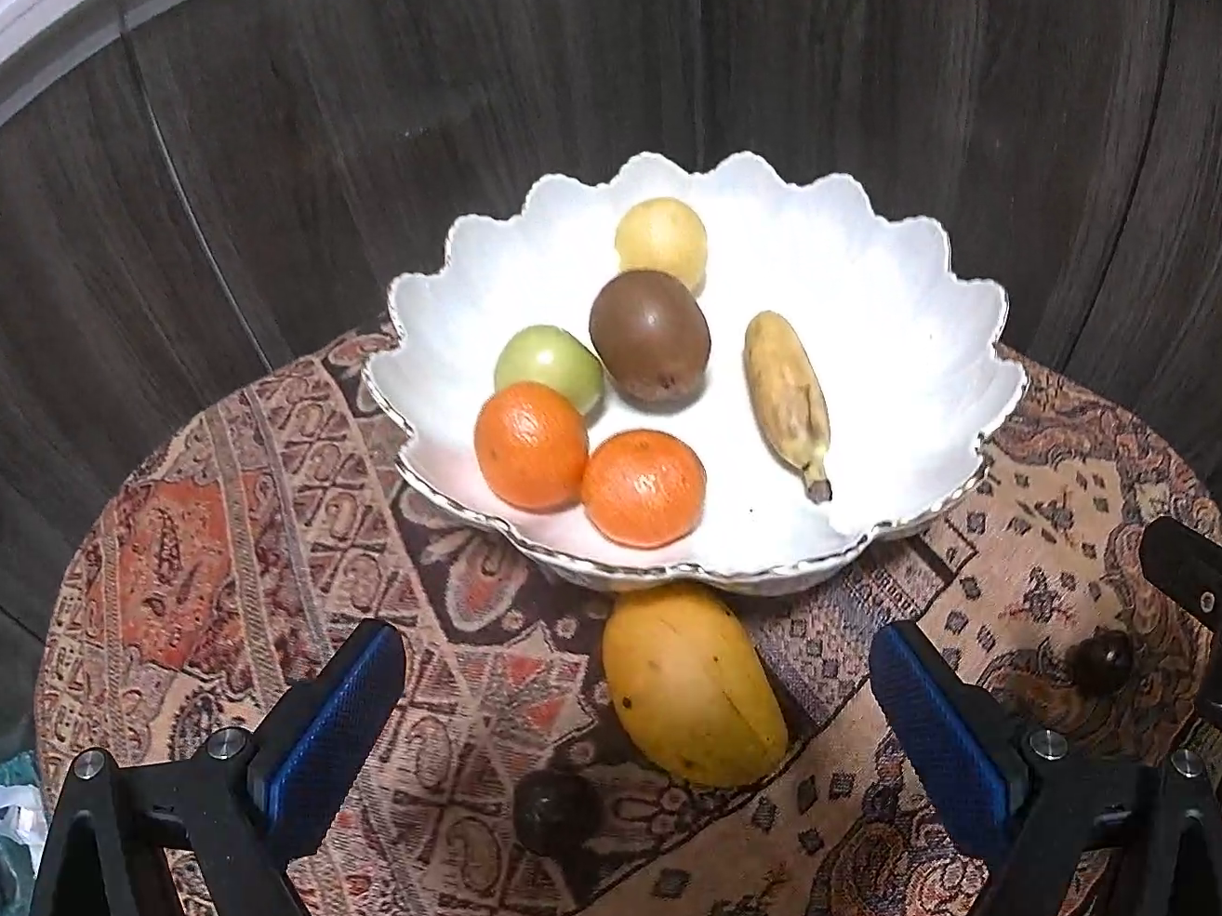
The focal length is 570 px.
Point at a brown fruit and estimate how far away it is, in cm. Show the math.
Location: (651, 335)
Opposite edges: (616, 275), (686, 397)
Size in the image = √((686 - 616)² + (397 - 275)²) = 141 px
Actual size ≈ 6.3 cm
Depth = focal length × actual size / size in the image = 570 × 6.3 / 141 = 25.5 cm
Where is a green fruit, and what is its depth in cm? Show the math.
Location: (548, 356)
Opposite edges: (501, 351), (602, 379)
Size in the image = √((602 - 501)² + (379 - 351)²) = 105 px
Actual size ≈ 4.5 cm
Depth = focal length × actual size / size in the image = 570 × 4.5 / 105 = 24.4 cm
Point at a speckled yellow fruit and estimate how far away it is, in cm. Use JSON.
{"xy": [687, 683], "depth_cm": 16.2}
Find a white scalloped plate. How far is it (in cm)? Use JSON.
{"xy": [899, 339], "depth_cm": 26.9}
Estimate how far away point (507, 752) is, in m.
0.178
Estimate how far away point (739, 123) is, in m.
0.444
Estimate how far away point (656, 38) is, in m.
0.399
